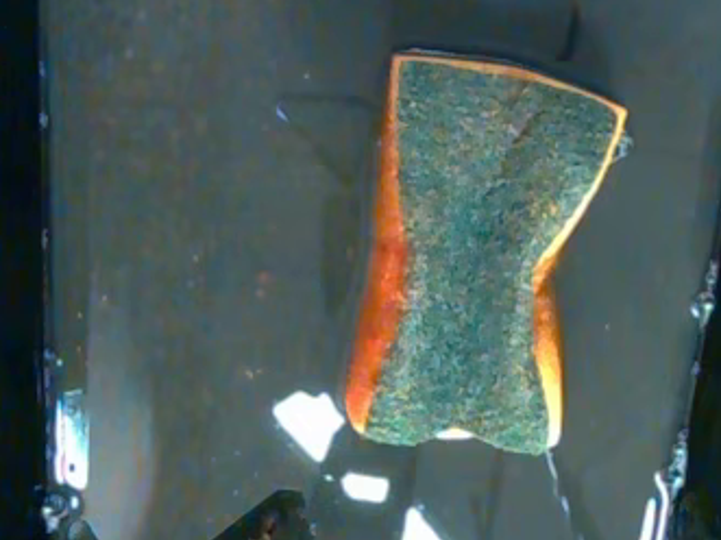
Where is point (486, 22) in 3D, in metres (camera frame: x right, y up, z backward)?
(0.032, 0.062, -0.174)

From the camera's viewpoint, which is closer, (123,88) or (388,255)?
(388,255)

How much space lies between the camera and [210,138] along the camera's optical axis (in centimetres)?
18.6

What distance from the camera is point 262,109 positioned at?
18.4 centimetres

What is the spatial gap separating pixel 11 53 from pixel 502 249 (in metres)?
0.119

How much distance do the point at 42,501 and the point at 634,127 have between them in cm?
18.5

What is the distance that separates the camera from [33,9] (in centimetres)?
18.1

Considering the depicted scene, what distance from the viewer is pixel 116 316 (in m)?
0.198

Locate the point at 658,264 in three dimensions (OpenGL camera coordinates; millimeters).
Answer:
(81, 2, -183)

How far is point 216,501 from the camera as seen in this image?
208mm

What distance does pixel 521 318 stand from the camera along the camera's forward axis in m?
0.160

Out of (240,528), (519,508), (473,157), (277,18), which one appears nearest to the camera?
(240,528)

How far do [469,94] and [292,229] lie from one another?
0.200 ft

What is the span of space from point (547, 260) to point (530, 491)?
0.257 feet

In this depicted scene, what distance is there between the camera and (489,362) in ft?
0.534

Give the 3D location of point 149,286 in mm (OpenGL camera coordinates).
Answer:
(-53, -4, -196)

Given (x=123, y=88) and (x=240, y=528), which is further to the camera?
(x=123, y=88)

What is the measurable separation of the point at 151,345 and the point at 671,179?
0.476 feet

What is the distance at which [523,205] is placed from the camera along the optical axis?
0.155m

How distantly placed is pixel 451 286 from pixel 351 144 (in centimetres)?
4.8

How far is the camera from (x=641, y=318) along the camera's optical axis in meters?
0.186

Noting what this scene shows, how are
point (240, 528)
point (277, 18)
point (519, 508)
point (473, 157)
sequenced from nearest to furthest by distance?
1. point (240, 528)
2. point (473, 157)
3. point (277, 18)
4. point (519, 508)

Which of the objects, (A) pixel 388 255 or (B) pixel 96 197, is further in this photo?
(B) pixel 96 197
